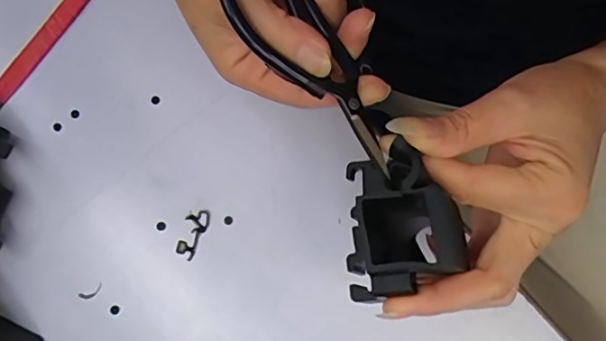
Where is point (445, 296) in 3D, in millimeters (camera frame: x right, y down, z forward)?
(58, 51, 207)

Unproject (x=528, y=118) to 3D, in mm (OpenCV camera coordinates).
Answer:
(94, -22, 215)

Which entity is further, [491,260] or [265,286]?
[265,286]

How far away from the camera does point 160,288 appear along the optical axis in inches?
11.83

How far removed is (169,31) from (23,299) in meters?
0.183

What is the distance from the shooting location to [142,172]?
1.023 feet

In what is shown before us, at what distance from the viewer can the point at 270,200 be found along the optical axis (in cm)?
30.7

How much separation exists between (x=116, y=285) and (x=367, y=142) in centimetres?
17.6

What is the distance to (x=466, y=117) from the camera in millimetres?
215

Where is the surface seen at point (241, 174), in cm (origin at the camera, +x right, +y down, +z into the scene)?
(-3.7, 0.2, 30.9)

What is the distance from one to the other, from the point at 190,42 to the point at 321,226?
0.140 metres

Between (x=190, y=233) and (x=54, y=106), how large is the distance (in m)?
0.115

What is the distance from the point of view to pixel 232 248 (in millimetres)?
303

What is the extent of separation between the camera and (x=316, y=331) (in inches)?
11.62

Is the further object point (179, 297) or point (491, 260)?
point (179, 297)

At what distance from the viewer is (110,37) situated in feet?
1.062

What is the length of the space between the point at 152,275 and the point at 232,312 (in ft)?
0.168

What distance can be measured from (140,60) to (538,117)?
0.765ft

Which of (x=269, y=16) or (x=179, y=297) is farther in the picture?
(x=179, y=297)

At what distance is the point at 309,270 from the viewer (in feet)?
0.988

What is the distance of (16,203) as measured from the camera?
30.2cm
